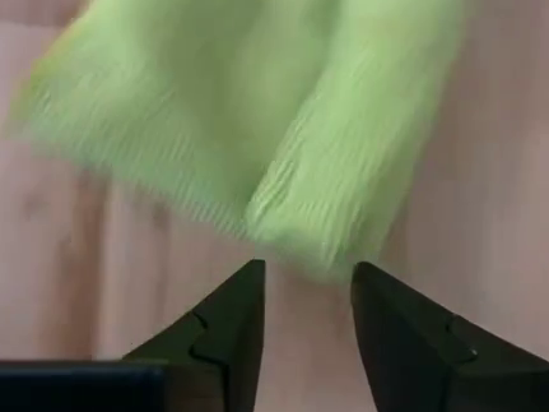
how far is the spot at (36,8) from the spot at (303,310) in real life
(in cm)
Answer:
12.1
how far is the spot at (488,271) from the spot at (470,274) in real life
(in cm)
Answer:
0.7
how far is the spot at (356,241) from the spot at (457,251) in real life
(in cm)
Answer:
4.5
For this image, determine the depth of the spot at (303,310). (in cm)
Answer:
12.4
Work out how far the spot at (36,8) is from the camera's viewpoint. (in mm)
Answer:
124
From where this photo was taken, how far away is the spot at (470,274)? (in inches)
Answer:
5.3
